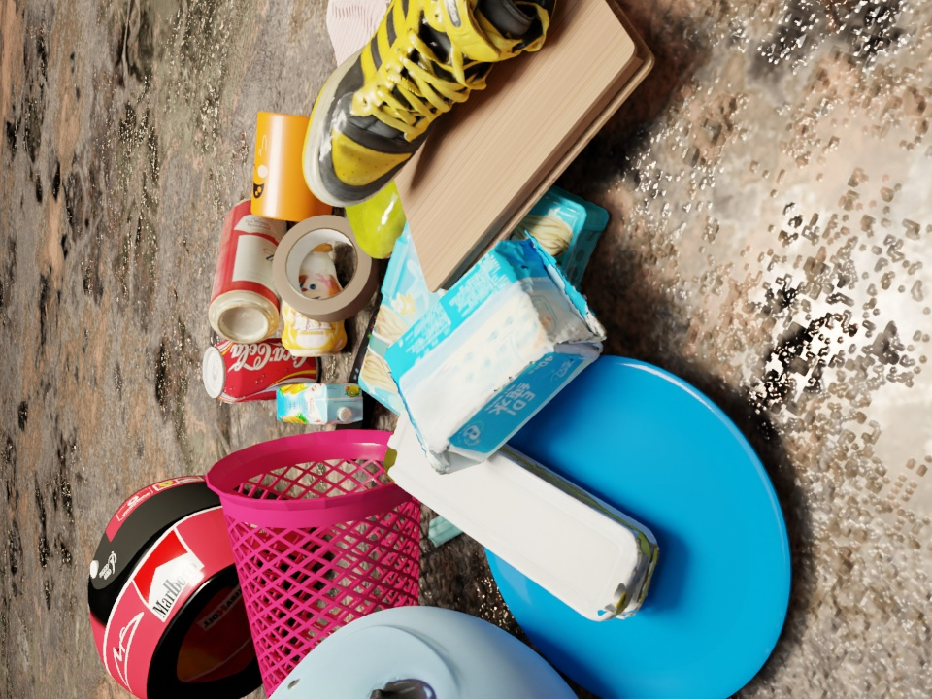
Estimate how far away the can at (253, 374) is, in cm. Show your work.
Edge pixels: (201, 372), (320, 368)
Physical size across the view ≈ 12.1 cm
Size in the image = √((320 − 201)² + (372 − 368)²) = 119 px
Focal length ≈ 890 px
Distance from the camera = focal length × physical size / size in the image = 890 × 12.1 / 119 = 90.5 cm
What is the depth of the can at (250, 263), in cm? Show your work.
Edge pixels: (249, 200), (239, 343)
Physical size across the view ≈ 14.5 cm
Size in the image = √((249 − 239)² + (343 − 200)²) = 143 px
Distance from the camera = focal length × physical size / size in the image = 890 × 14.5 / 143 = 90.2 cm
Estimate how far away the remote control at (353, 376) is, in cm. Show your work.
Edge pixels: (375, 306), (341, 430)
Physical size across the view ≈ 11.9 cm
Size in the image = √((375 − 341)² + (430 − 306)²) = 129 px
Distance from the camera = focal length × physical size / size in the image = 890 × 11.9 / 129 = 82.1 cm
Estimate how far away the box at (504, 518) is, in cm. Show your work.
Edge pixels: (389, 438), (648, 591)
Physical size across the view ≈ 20.0 cm
Size in the image = √((648 − 389)² + (591 − 438)²) = 301 px
Distance from the camera = focal length × physical size / size in the image = 890 × 20.0 / 301 = 59.1 cm
